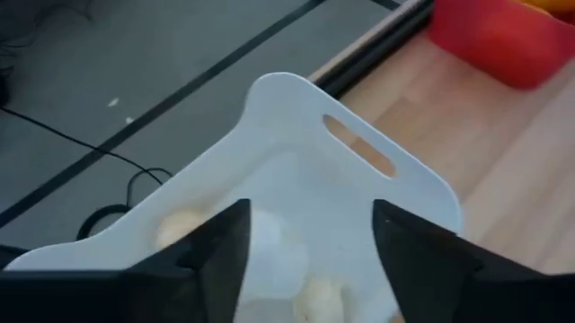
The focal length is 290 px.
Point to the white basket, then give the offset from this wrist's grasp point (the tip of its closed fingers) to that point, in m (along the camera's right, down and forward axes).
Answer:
[359,193], offset (0.041, 0.002, 0.101)

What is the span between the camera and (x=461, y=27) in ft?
0.829

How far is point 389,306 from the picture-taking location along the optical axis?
182 millimetres

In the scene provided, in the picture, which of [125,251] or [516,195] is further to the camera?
[516,195]

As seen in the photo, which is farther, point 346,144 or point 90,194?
point 90,194

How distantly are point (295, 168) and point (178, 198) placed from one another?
0.090 m

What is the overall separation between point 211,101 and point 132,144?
17.01 inches

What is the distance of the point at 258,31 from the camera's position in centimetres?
167.3

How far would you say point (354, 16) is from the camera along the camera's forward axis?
1627mm

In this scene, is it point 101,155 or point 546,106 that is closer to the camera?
point 546,106

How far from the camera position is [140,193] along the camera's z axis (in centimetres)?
127.1

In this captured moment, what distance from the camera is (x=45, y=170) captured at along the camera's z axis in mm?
1410

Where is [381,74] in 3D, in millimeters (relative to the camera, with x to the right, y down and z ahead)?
(88, -87, 278)

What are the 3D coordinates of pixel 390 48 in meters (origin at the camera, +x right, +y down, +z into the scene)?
(0.097, -0.112, 0.279)

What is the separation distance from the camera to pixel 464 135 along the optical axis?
237 millimetres

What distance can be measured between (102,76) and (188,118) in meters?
0.683

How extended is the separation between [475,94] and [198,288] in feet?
0.920

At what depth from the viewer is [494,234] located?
0.198m
